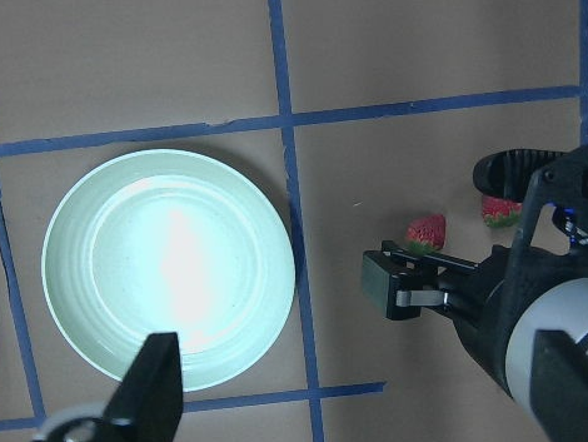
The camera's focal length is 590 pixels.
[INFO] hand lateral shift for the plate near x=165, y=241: Left by 14 centimetres
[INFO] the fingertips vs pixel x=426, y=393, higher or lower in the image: Higher
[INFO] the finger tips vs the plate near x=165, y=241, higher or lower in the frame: Lower
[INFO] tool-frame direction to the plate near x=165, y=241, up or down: Down
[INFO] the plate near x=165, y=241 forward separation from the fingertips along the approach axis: 30 centimetres
